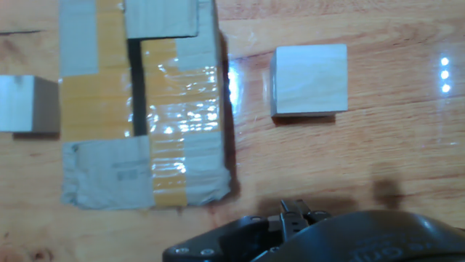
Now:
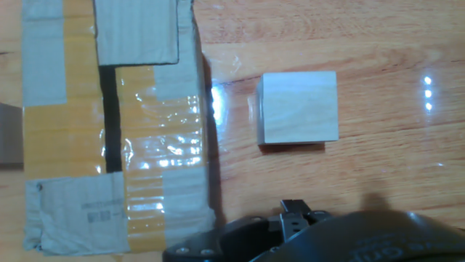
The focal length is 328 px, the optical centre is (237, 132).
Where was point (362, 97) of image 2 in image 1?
[373, 71]
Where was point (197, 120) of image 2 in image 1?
[214, 89]
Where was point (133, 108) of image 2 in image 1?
[157, 77]
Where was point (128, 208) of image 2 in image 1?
[153, 168]
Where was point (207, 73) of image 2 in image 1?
[224, 48]
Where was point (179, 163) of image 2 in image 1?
[198, 128]
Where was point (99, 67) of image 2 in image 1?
[127, 40]
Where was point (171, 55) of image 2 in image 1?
[191, 28]
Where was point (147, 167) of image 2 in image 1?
[170, 131]
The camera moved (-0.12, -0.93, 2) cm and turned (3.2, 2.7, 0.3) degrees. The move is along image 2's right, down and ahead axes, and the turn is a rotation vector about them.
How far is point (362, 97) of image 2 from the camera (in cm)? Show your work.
Same point in image 1: (373, 71)
Lens distortion: small
Without the rotation = (373, 71) rotated by (-3.2, -2.7, -0.3) degrees = (354, 90)
Parallax in x = 354 - 362 = -8 px, too small to triangulate
Estimated depth ≈ 33.1 cm
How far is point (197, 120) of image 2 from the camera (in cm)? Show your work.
Same point in image 1: (214, 89)
Lens distortion: small
Without the rotation = (214, 89) rotated by (-3.2, -2.7, -0.3) degrees = (198, 108)
Parallax in y = 108 - 120 = -12 px
Pixels from centre = 108 - 132 = -24 px
Depth = (focal length * move down - pixels from centre * move ahead) / parallax = (328 * (-0.93) - (-24) * 2) / (-12) = (-305.04 - (-48)) / (-12) = -257.04 / (-12) = 21.4 cm
